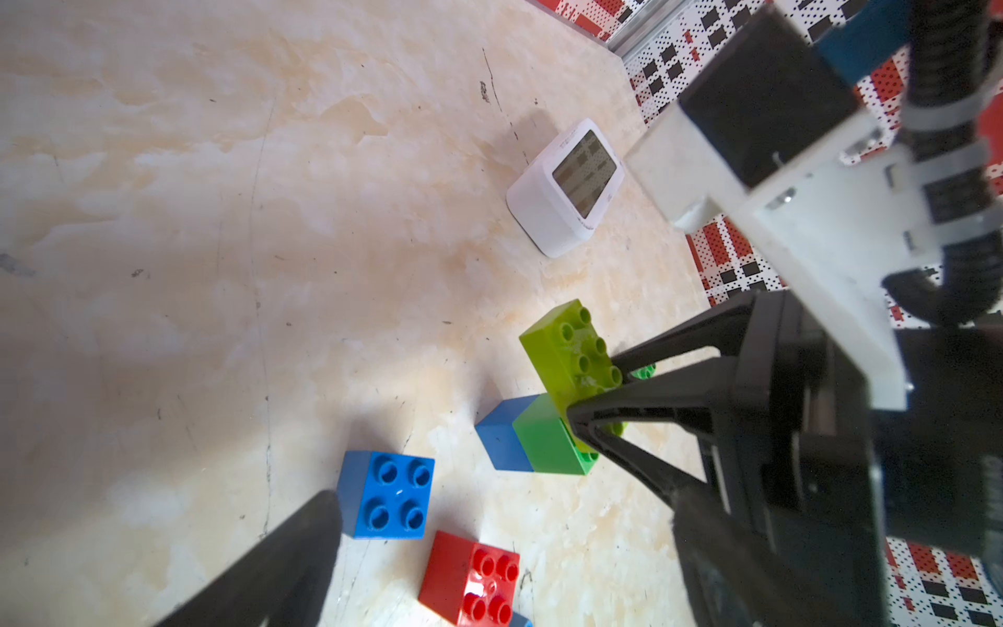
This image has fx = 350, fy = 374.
Q1. Of the blue brick seen at 384,482 or the green brick seen at 545,438, which one would someone be wrong to call the one on the left in this photo?
A1. The green brick

Q2. Which is nearer the left edge of the frame, the green brick seen at 545,438 or the blue brick seen at 384,482?
A2. The blue brick

